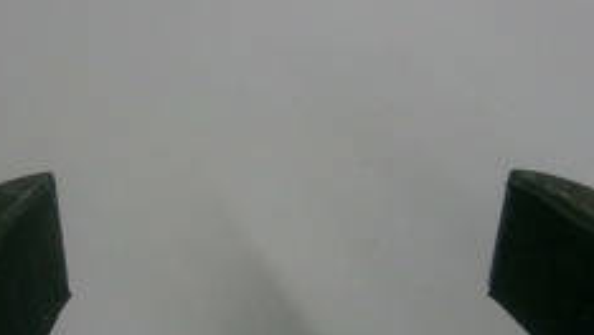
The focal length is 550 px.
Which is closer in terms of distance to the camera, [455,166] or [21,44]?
[455,166]

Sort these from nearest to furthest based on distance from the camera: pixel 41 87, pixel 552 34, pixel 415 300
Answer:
pixel 415 300 < pixel 41 87 < pixel 552 34

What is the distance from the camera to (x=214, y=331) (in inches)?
6.11

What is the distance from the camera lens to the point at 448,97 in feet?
0.72

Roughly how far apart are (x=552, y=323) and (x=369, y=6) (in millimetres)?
186

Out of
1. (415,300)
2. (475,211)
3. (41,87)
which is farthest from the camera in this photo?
(41,87)

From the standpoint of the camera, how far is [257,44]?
0.758ft

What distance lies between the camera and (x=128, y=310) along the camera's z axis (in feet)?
0.52

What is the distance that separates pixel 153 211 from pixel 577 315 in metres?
0.13

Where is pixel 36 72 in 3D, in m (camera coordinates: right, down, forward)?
(-0.104, -0.038, 0.215)

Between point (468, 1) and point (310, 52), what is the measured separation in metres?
0.08

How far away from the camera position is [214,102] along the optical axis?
210 mm

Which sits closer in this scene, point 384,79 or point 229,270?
point 229,270

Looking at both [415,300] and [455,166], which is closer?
[415,300]

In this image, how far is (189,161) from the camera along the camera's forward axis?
0.19 meters

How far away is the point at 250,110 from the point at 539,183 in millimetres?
131

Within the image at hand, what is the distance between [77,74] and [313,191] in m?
0.11

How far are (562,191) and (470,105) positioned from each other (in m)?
0.13

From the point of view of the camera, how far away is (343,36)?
0.24 meters

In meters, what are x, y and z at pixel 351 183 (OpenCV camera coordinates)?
(0.018, 0.006, 0.191)

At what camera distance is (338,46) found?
0.23 m

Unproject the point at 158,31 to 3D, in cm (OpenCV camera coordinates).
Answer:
(-5.9, -5.7, 23.3)

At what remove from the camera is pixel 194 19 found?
23.9 centimetres
